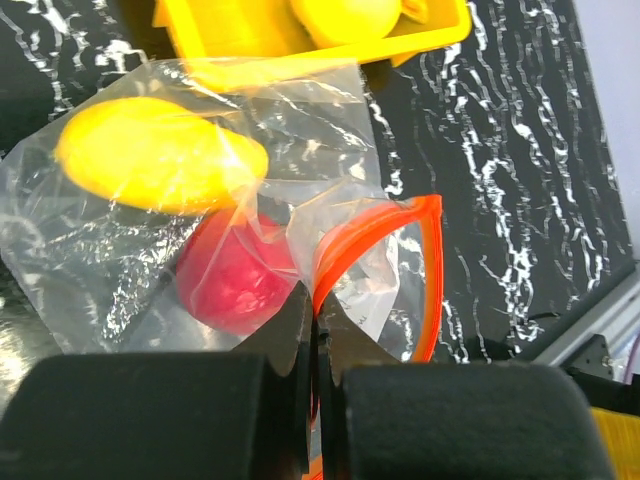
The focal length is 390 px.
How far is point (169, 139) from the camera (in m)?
0.228
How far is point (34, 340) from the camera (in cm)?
23.1
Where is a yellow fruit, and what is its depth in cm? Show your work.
Position in the image: (143, 152)
Edges: (147, 208), (176, 105)
Span in pixels = sqrt((176 - 147)**2 + (208 - 105)**2) = 107 px
Actual span ~ 6.5 cm
Distance = focal length * actual span / span in pixels = 390 * 6.5 / 107 = 23.7 cm
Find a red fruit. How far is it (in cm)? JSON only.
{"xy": [230, 285], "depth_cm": 22.3}
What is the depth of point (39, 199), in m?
0.235
